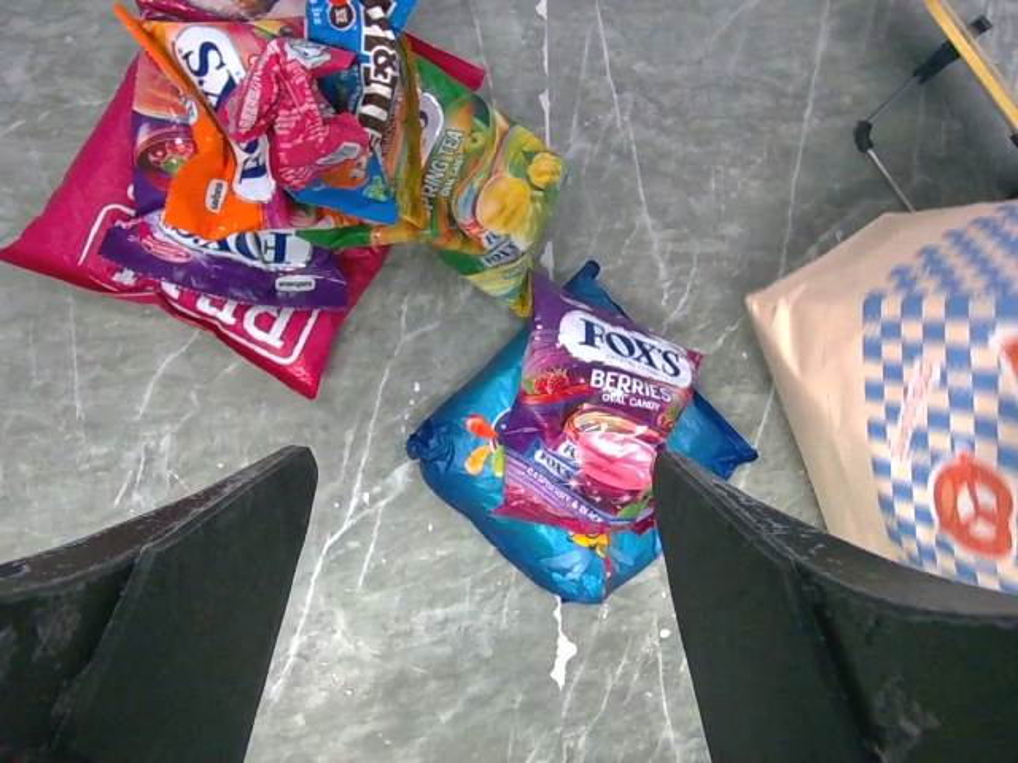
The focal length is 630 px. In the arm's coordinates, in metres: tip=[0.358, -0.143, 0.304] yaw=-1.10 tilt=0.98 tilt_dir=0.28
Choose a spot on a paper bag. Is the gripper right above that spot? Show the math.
Paper bag: at (907, 382)
Where the gripper would land: (404, 446)
Gap right in the image ≈ 0.274 m
Gap up in the image ≈ 0.039 m
Image right, in the arm's axes = (cos(yaw), sin(yaw)) = (cos(-1.10), sin(-1.10)) = (0.454, -0.891)
Image up, in the arm's axes = (-sin(yaw), cos(yaw)) = (0.891, 0.454)
Move = gap right · image right + gap up · image up = 0.274 · (0.454, -0.891) + 0.039 · (0.891, 0.454) = (0.159, -0.226) m
New position = tip + move = (0.358, -0.143) + (0.159, -0.226) = (0.517, -0.369) m
Length of the move = √(0.159² + (-0.226)²) = 0.276 m
Lined up (within 0.02 m)? 0.276 ≥ 0.02, so no
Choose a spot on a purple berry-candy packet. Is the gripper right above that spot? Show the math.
Purple berry-candy packet: at (597, 414)
Where the gripper would land: (404, 446)
Gap right in the image ≈ 0.109 m
Gap up in the image ≈ 0.021 m
Image right, in the arm's axes = (cos(yaw), sin(yaw)) = (cos(-1.10), sin(-1.10)) = (0.454, -0.891)
Image up, in the arm's axes = (-sin(yaw), cos(yaw)) = (0.891, 0.454)
Move = gap right · image right + gap up · image up = 0.109 · (0.454, -0.891) + 0.021 · (0.891, 0.454) = (0.068, -0.088) m
New position = tip + move = (0.358, -0.143) + (0.068, -0.088) = (0.426, -0.231) m
Length of the move = √(0.068² + (-0.088)²) = 0.111 m
Lined up (within 0.02 m)? 0.111 ≥ 0.02, so no
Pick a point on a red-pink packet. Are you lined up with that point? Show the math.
Red-pink packet: at (96, 239)
Where the gripper would land: (404, 446)
Gap right in the image ≈ -0.179 m
Gap up in the image ≈ 0.117 m
Image right, in the arm's axes = (cos(yaw), sin(yaw)) = (cos(-1.10), sin(-1.10)) = (0.454, -0.891)
Image up, in the arm's axes = (-sin(yaw), cos(yaw)) = (0.891, 0.454)
Move = gap right · image right + gap up · image up = -0.179 · (0.454, -0.891) + 0.117 · (0.891, 0.454) = (0.023, 0.213) m
New position = tip + move = (0.358, -0.143) + (0.023, 0.213) = (0.381, 0.070) m
Length of the move = √(0.023² + 0.213²) = 0.214 m
Lined up (within 0.02 m)? 0.214 ≥ 0.02, so no
